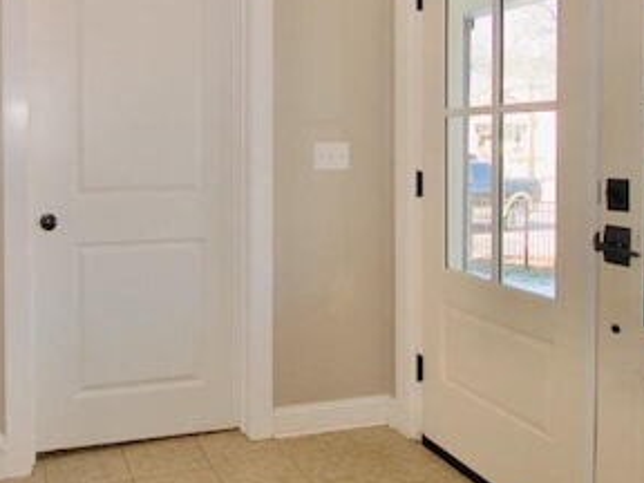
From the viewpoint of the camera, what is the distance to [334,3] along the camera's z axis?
2486 millimetres

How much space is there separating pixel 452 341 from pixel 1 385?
1691mm

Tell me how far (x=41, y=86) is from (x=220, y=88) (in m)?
0.71

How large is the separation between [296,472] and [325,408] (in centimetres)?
38

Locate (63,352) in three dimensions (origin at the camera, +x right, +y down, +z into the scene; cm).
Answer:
(-100, 43, 225)

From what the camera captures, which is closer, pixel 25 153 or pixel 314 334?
pixel 25 153

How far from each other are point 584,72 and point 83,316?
1.86 metres

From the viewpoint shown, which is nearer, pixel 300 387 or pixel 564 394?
pixel 564 394

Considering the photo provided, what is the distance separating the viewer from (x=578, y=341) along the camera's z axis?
2.04 metres

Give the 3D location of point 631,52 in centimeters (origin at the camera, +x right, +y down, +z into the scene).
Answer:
(78, -51, 178)

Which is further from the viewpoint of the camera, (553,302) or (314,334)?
(314,334)

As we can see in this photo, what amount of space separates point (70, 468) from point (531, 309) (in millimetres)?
1697

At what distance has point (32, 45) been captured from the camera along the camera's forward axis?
198 cm

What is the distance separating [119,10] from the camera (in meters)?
2.12

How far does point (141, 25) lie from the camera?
2.17 meters

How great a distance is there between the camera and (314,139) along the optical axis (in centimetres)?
253

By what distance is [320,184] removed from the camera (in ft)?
8.48

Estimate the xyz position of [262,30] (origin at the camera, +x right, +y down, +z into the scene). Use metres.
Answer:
(-0.24, -0.83, 2.31)

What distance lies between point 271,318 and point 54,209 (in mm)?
977

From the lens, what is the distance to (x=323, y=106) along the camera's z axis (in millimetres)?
2531

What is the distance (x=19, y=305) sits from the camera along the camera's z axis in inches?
80.2
